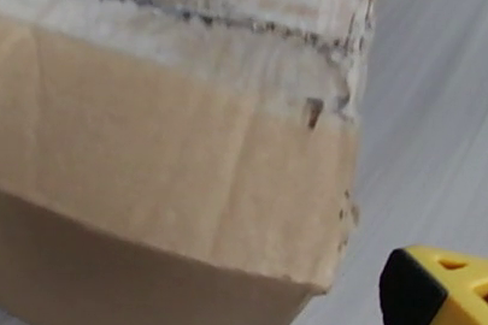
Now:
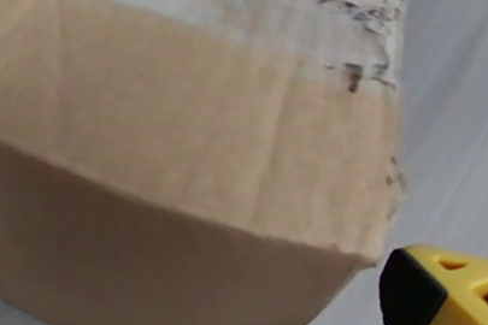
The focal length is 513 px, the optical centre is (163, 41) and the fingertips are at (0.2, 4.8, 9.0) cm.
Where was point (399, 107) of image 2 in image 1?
[357, 139]
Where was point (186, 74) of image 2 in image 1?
[154, 113]
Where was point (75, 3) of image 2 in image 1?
[52, 44]
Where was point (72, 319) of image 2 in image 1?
out of view
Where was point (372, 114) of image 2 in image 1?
[330, 149]
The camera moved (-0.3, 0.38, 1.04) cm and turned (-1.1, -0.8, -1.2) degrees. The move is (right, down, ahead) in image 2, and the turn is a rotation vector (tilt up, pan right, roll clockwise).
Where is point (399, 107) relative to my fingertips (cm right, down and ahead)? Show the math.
Match in image 1: (357, 139)
Lens distortion: too large to triangulate
Depth by eye ≈ 10.2 cm
Right of the camera ≈ 5.2 cm
Down from the camera ≈ 1.4 cm
From the fingertips = (right, down, depth) - fingertips = (5.2, 1.4, 10.2) - (0.2, 4.8, 9.0) = (5.0, -3.4, 1.2) cm
Would the fingertips close on that exact spot? no
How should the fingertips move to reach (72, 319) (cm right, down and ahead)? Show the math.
Match in image 1: out of view, so can't triangulate
Depth by eye ≈ 17.5 cm
Right of the camera ≈ -3.6 cm
Down from the camera ≈ 11.0 cm
From the fingertips = (right, down, depth) - fingertips = (-3.6, 11.0, 17.5) - (0.2, 4.8, 9.0) = (-3.8, 6.2, 8.5) cm
Would the fingertips close on that exact spot? no
